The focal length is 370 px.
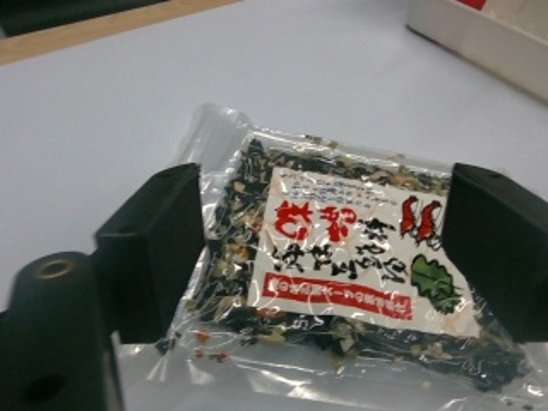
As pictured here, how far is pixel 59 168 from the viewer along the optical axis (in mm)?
247

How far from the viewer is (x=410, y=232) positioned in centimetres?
22.0

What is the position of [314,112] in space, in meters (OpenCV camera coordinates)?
(0.034, -0.078, 0.309)

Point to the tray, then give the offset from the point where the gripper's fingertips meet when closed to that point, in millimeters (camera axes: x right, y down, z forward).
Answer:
[528,52], offset (230, -142, 228)

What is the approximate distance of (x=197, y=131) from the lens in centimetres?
26.7

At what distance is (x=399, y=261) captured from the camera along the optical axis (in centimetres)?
20.4

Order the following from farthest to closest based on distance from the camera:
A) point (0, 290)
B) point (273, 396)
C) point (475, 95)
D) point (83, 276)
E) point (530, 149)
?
point (475, 95)
point (530, 149)
point (0, 290)
point (273, 396)
point (83, 276)

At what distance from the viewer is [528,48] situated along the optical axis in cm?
33.4

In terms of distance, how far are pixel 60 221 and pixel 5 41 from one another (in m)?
0.243

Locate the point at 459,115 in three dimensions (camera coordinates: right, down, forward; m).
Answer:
(0.170, -0.082, 0.327)

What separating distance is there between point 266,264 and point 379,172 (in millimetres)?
110

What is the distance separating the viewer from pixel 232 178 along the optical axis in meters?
0.237

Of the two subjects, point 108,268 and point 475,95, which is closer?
point 108,268

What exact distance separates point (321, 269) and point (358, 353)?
0.152 ft

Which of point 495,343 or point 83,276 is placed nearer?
point 83,276

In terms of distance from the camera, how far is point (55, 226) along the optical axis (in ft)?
0.719

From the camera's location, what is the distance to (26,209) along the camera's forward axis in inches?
8.85

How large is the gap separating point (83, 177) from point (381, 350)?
205mm

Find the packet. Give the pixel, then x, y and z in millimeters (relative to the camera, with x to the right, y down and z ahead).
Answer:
[339,249], at (37, 25, 207)
